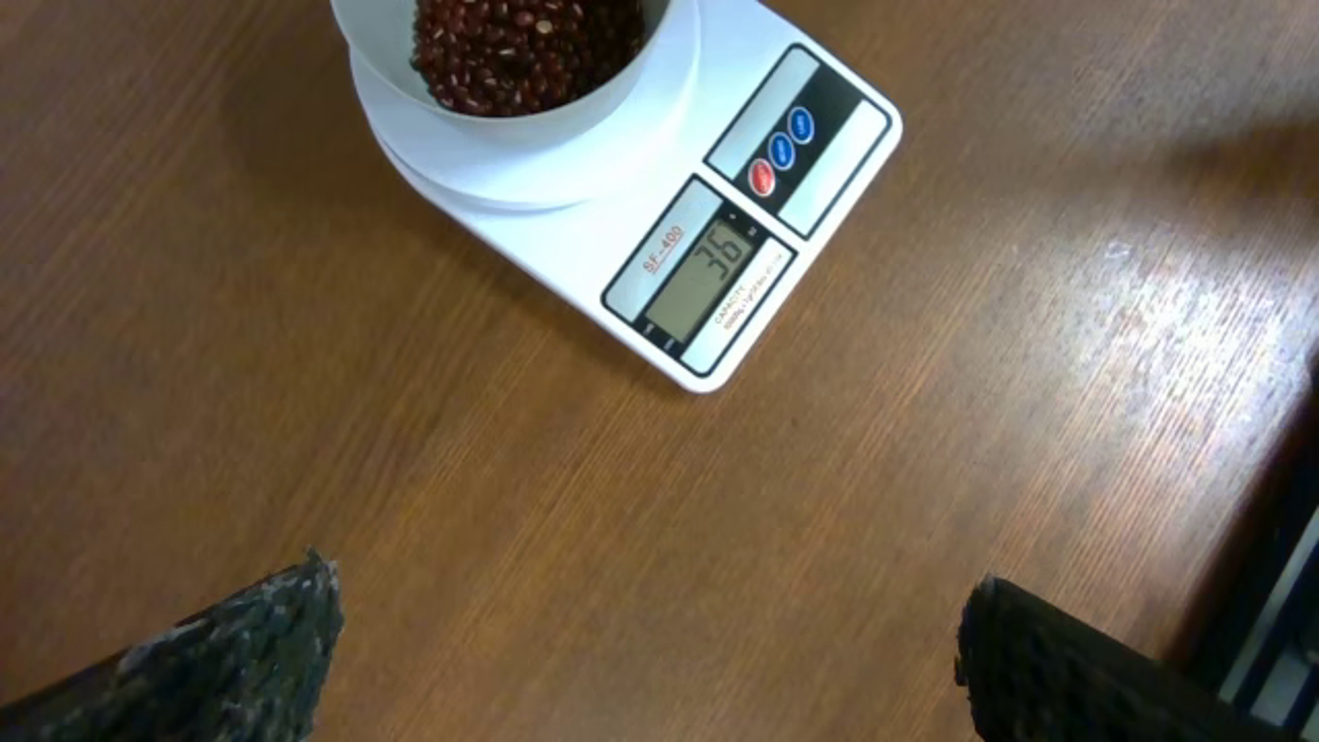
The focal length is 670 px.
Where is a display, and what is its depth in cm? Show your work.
Location: (722, 254)
Edge pixels: (664, 329), (737, 231)
Size in pixels = sqrt((737 - 664)^2 + (329 - 231)^2) = 122 px
Actual size ≈ 5.2 cm
Depth = focal length * actual size / size in pixels = 670 * 5.2 / 122 = 28.6 cm
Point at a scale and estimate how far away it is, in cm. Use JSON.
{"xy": [666, 215], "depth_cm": 28.0}
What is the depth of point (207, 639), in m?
0.070
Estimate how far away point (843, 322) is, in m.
0.297
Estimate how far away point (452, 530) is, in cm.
28.8
